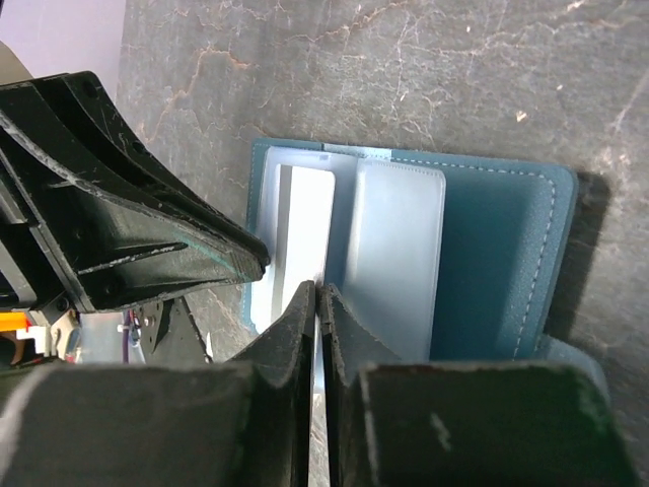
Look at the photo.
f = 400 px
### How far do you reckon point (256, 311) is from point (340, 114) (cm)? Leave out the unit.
10.7

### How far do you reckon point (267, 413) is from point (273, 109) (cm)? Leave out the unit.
18.9

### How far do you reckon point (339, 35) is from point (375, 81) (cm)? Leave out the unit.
3.3

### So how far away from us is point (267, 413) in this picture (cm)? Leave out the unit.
4.3

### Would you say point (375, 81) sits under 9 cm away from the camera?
no

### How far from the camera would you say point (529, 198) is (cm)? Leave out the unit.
10.2

